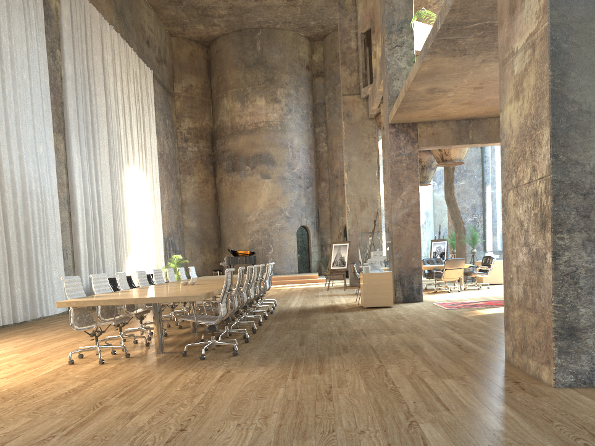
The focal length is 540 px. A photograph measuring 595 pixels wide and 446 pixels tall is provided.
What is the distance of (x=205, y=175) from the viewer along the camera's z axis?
88.1 ft

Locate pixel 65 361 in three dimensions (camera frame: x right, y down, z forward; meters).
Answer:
(-2.81, 1.66, 6.38)

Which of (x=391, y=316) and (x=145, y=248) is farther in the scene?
(x=145, y=248)

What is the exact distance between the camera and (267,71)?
2593cm

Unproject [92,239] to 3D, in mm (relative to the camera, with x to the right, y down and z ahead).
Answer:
(-5620, 463, 14949)

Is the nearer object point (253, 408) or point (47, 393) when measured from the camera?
point (253, 408)

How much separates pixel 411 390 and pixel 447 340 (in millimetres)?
2498

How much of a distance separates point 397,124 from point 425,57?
3910 millimetres

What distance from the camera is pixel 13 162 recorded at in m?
11.4

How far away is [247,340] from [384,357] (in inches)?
85.6

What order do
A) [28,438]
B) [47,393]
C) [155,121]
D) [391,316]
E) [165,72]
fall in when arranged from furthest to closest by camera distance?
[165,72], [155,121], [391,316], [47,393], [28,438]

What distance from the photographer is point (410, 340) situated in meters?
6.69

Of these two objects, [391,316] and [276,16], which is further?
[276,16]

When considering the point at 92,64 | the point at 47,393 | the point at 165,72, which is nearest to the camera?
the point at 47,393

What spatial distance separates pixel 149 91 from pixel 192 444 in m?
20.2

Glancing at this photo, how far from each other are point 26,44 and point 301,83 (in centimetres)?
1564

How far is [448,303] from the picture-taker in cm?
1112

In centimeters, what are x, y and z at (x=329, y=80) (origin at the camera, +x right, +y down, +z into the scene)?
(155, -672, 2712)

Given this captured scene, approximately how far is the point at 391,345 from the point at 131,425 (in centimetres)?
360

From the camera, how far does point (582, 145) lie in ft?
13.7

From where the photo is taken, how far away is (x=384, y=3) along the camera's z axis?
12160 millimetres

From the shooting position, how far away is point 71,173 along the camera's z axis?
46.7 ft

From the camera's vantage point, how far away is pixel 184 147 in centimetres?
2622
